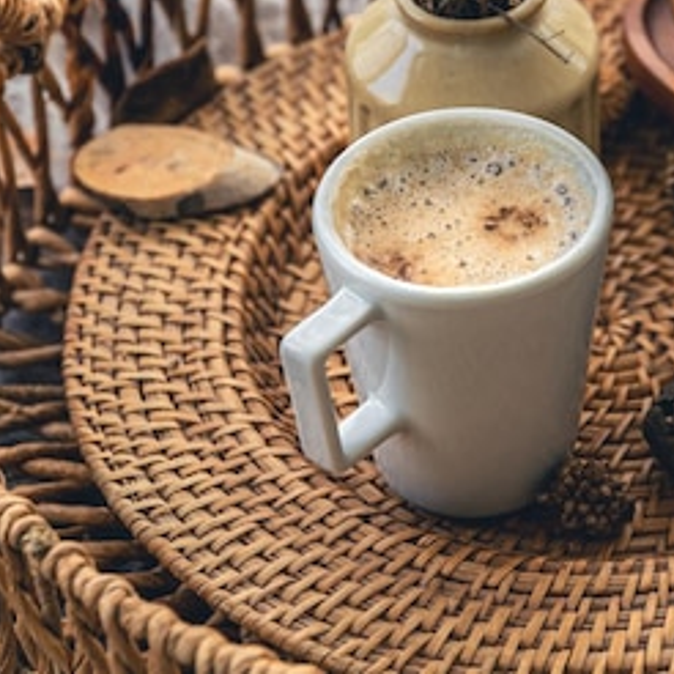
Going straight from point (242, 357) to the beige ceramic vase at (475, 61) covers 11.2 cm.
Of point (628, 267) and the white ceramic mug at (453, 327), the camera is farther from point (628, 267).
The camera sees the beige ceramic vase at (475, 61) at a depth of 91.4 cm.
Point (390, 223) sits 86.2 cm from the camera.
Point (530, 458) has a depth from the camera of 87.3 cm.
The distance from the camera to point (242, 357) is 92.0 cm.
